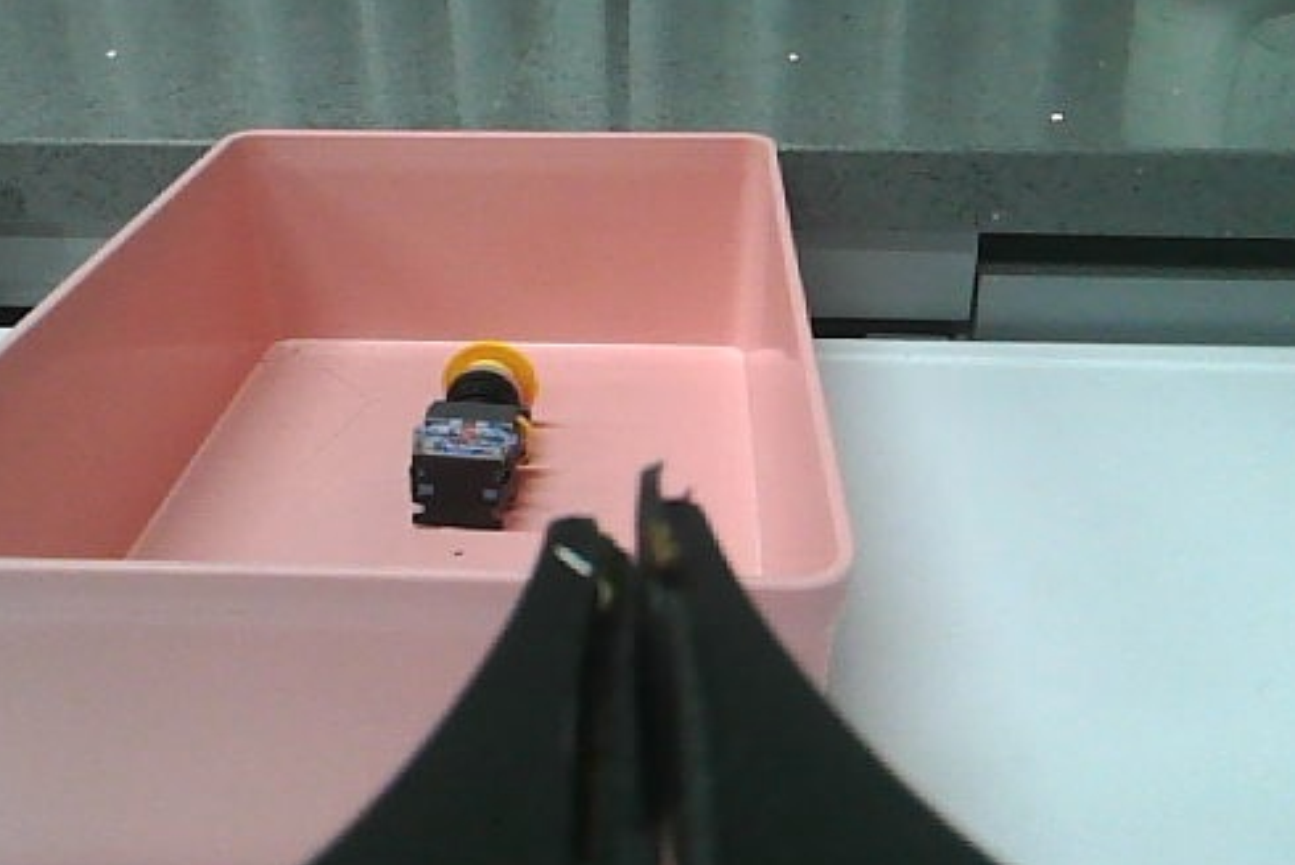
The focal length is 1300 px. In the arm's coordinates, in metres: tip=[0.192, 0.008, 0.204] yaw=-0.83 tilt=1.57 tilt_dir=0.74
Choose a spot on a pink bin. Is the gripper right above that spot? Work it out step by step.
Pink bin: pixel (141, 609)
Spot straight below the gripper: below the image
Gap right in the image ≈ -0.109 m
Gap up in the image ≈ 0.142 m
Image right, in the arm's axes = (cos(yaw), sin(yaw)) = (cos(-0.83), sin(-0.83)) = (0.675, -0.738)
Image up, in the arm's axes = (-sin(yaw), cos(yaw)) = (0.738, 0.675)
Move = gap right * image right + gap up * image up = -0.109 * (0.675, -0.738) + 0.142 * (0.738, 0.675) = (0.031, 0.176) m
Goal = tip + move = (0.192, 0.008) + (0.031, 0.176) = (0.223, 0.184) m
Distance to move = sqrt(0.031^2 + 0.176^2) = 0.179 m
Lined up (within 0.02 m)? 0.179 >= 0.02, so no
